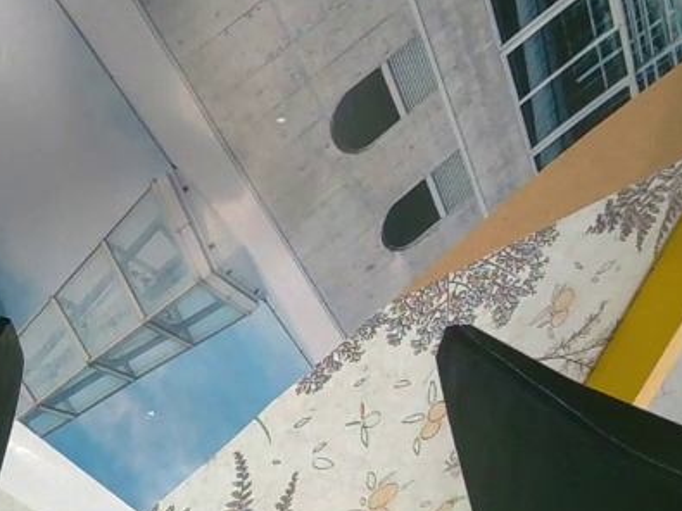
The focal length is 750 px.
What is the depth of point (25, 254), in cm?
14.5
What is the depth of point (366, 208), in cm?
18.6
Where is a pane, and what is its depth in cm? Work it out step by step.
Location: (145, 249)
Endpoints: (119, 266), (177, 240)
Size in the image = √((177 − 119)² + (266 − 240)²) = 64 px
Real size ≈ 1.4 cm
Distance = focal length × real size / size in the image = 750 × 1.4 / 64 = 16.4 cm
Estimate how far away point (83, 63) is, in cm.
13.4
